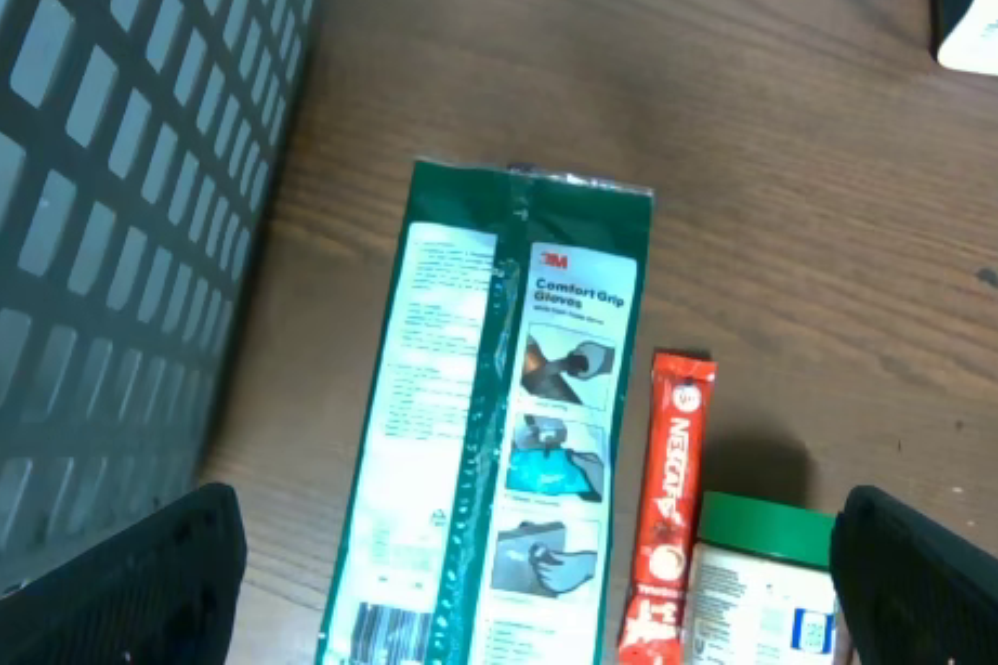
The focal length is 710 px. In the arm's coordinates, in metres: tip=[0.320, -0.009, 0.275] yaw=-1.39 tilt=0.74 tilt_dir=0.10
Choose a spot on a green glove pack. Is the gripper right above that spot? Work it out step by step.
Green glove pack: pixel (473, 559)
Where the gripper would land: (487, 490)
Gap right in the picture ≈ -0.006 m
Gap up in the picture ≈ -0.032 m
Picture right, in the arm's axes = (cos(yaw), sin(yaw)) = (cos(-1.39), sin(-1.39)) = (0.180, -0.984)
Picture up, in the arm's axes = (-sin(yaw), cos(yaw)) = (0.984, 0.180)
Move = gap right · picture right + gap up · picture up = -0.006 · (0.180, -0.984) + (-0.032) · (0.984, 0.180) = (-0.033, 0.000) m
New position = tip + move = (0.320, -0.009) + (-0.033, 0.000) = (0.287, -0.009) m
Distance to move = √((-0.033)² + 0.000²) = 0.033 m
Lined up (within 0.02 m)? 0.033 ≥ 0.02, so no
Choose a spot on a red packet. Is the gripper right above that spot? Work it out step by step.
Red packet: pixel (685, 375)
Where the gripper would land: (487, 490)
Gap right in the picture ≈ 0.105 m
Gap up in the picture ≈ 0.060 m
Picture right, in the arm's axes = (cos(yaw), sin(yaw)) = (cos(-1.39), sin(-1.39)) = (0.180, -0.984)
Picture up, in the arm's axes = (-sin(yaw), cos(yaw)) = (0.984, 0.180)
Move = gap right · picture right + gap up · picture up = 0.105 · (0.180, -0.984) + 0.060 · (0.984, 0.180) = (0.078, -0.093) m
New position = tip + move = (0.320, -0.009) + (0.078, -0.093) = (0.398, -0.102) m
Distance to move = √(0.078² + (-0.093)²) = 0.121 m
Lined up (within 0.02 m)? 0.121 ≥ 0.02, so no
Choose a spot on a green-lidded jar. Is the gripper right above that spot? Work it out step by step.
Green-lidded jar: pixel (760, 592)
Where the gripper would land: (487, 490)
Gap right in the picture ≈ 0.117 m
Gap up in the picture ≈ -0.041 m
Picture right, in the arm's axes = (cos(yaw), sin(yaw)) = (cos(-1.39), sin(-1.39)) = (0.180, -0.984)
Picture up, in the arm's axes = (-sin(yaw), cos(yaw)) = (0.984, 0.180)
Move = gap right · picture right + gap up · picture up = 0.117 · (0.180, -0.984) + (-0.041) · (0.984, 0.180) = (-0.019, -0.123) m
New position = tip + move = (0.320, -0.009) + (-0.019, -0.123) = (0.301, -0.132) m
Distance to move = √((-0.019)² + (-0.123)²) = 0.124 m
Lined up (within 0.02 m)? 0.124 ≥ 0.02, so no
